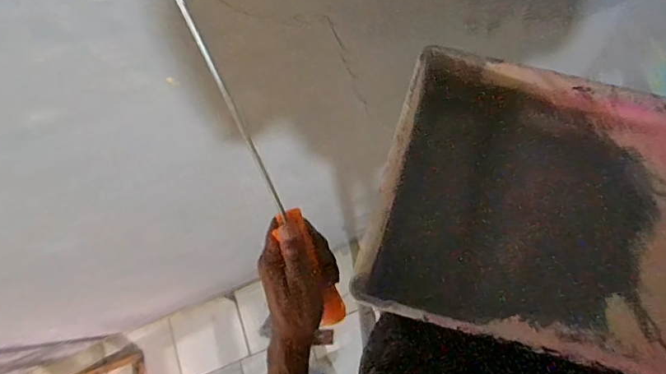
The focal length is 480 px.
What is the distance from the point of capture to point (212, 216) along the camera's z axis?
96.19 inches

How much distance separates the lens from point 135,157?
2.278 m

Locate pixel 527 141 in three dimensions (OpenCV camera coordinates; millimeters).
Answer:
(220, -51, 510)

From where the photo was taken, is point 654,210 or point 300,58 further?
point 300,58

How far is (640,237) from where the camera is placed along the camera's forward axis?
451 mm

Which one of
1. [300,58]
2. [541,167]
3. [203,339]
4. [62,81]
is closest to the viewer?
[541,167]

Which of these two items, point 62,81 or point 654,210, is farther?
point 62,81

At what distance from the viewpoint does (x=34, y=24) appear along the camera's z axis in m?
1.894

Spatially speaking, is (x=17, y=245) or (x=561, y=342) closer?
(x=561, y=342)

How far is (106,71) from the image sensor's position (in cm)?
210.8

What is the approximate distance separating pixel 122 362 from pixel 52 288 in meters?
0.499

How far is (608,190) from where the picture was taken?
0.475 metres

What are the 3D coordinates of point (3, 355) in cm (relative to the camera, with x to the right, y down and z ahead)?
(-130.4, 66.9, 231.7)

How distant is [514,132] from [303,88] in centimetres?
48.6

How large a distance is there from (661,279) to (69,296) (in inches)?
94.70

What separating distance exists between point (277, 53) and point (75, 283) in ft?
6.248

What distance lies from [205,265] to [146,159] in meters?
0.579

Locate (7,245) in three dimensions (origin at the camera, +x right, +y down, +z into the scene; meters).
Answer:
(-1.235, 0.210, 2.169)

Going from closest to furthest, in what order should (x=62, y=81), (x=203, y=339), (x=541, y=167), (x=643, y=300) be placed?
(x=643, y=300) < (x=541, y=167) < (x=62, y=81) < (x=203, y=339)

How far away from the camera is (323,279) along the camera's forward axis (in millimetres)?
494

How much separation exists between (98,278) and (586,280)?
90.43 inches

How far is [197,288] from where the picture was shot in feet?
8.318

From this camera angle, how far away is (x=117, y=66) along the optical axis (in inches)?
82.57
